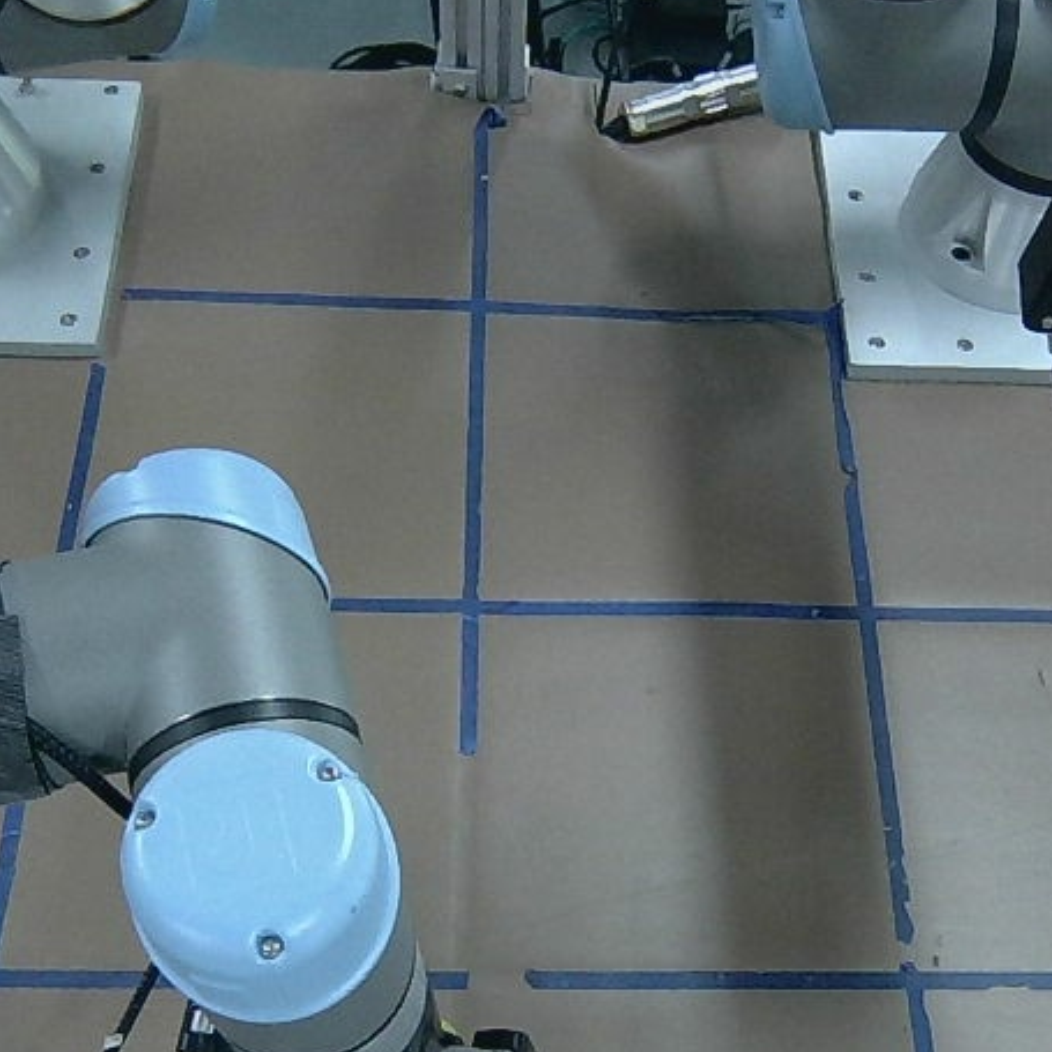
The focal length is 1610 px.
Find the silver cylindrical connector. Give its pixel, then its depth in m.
(708, 95), 1.173 m
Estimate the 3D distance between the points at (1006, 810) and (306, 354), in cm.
53.6
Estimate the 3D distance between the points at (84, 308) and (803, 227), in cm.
50.0
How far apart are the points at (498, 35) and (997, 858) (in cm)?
68.3
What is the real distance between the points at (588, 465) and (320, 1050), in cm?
58.2
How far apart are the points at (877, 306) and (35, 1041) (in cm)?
70.8
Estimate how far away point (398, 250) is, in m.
1.11
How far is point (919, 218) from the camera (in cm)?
110.2
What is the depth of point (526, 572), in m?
0.98
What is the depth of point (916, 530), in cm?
102.1
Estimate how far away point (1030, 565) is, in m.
1.00
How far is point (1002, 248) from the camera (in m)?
1.06
